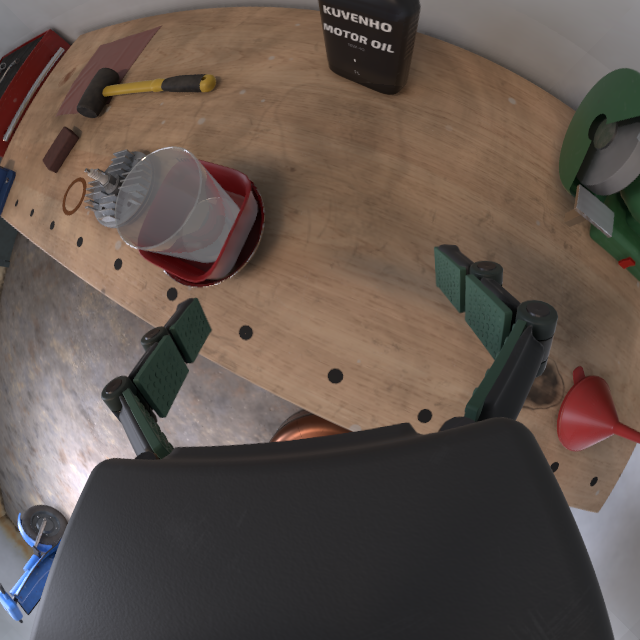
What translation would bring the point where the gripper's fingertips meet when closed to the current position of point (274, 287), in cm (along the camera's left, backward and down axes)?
(5.1, -18.9, -2.2)

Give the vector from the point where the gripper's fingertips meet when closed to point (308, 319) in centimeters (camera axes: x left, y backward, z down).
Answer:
(1.1, -18.4, 1.7)

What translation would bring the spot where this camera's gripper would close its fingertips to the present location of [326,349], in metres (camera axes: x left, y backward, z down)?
(-0.010, -0.182, 0.051)

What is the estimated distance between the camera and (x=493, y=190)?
325mm

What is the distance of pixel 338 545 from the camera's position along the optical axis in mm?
32

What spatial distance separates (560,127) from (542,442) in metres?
0.482

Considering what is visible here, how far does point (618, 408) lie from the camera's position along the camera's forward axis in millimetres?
299

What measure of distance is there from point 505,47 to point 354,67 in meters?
0.265

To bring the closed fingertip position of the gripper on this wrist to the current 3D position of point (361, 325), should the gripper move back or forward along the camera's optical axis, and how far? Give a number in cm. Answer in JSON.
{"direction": "forward", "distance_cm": 17.8}

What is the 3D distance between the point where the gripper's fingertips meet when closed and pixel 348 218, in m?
0.209

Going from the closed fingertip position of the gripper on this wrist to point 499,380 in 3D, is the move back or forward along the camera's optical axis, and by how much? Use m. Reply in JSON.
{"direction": "back", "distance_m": 0.100}

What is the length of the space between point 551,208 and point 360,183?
27.2cm

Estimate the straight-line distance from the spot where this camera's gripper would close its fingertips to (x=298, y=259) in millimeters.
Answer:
194

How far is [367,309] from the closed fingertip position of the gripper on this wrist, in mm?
186

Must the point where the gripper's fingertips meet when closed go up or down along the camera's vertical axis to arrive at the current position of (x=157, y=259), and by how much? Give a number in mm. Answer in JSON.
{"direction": "up", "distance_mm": 50}

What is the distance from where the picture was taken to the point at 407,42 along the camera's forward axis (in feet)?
0.767

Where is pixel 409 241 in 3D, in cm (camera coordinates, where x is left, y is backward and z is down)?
(-10.5, -33.9, -9.2)

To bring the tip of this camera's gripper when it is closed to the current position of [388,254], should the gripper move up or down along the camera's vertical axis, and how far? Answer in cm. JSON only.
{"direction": "up", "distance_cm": 5.9}

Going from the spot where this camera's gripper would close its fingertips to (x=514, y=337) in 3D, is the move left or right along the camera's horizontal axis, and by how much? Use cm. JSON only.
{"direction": "right", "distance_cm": 6.3}

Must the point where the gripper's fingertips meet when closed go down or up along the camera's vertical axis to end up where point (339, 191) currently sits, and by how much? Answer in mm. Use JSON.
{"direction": "up", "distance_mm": 140}
